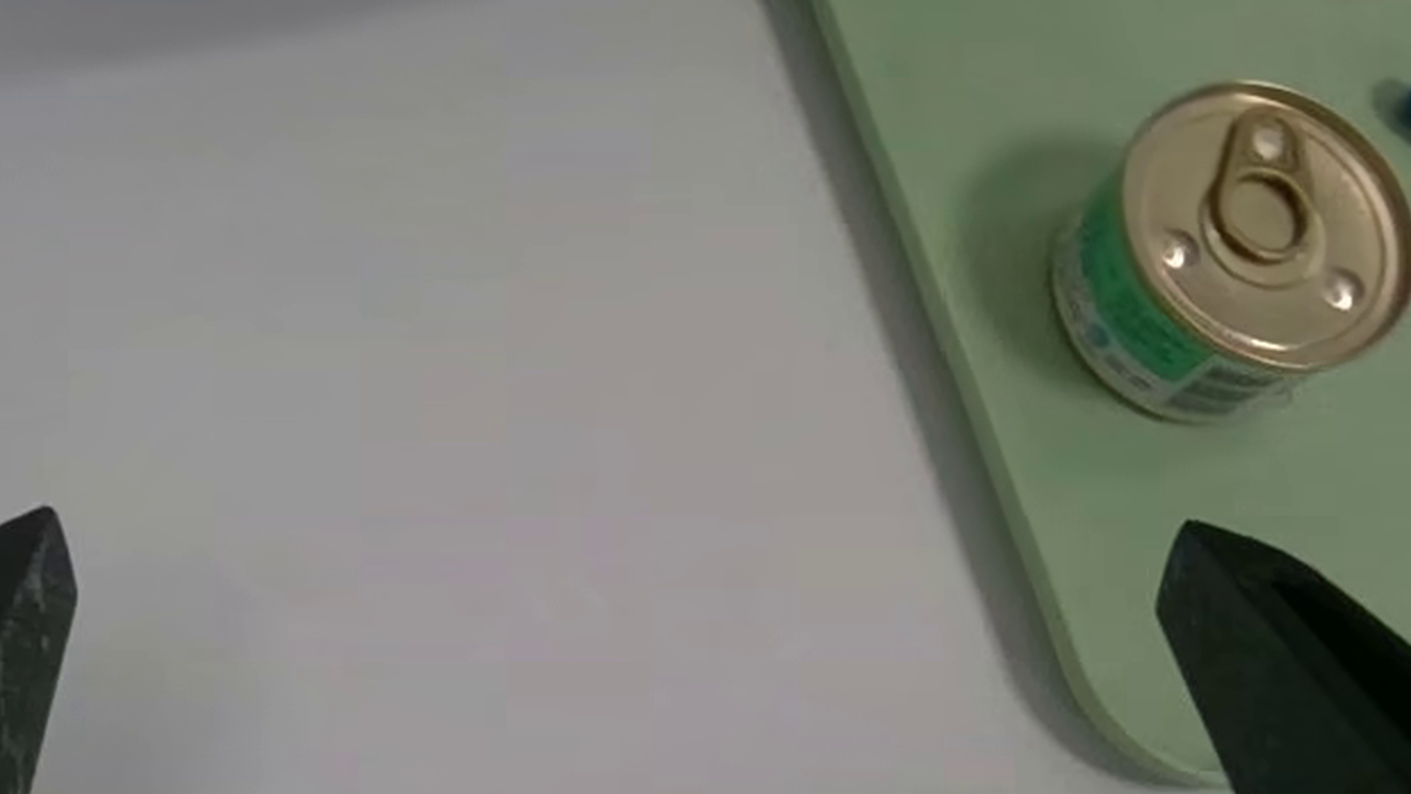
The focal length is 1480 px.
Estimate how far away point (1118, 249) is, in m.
0.30
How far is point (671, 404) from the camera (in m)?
0.32
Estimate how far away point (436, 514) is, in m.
0.30
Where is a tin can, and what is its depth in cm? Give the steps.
Position in the image: (1241, 245)
Edge pixels: (1070, 335), (1384, 164)
Size in the image = sqrt((1384 - 1070)^2 + (335 - 164)^2) = 358 px
Actual size ≈ 7.3 cm
Depth = focal length * actual size / size in the image = 1480 * 7.3 / 358 = 30.2 cm
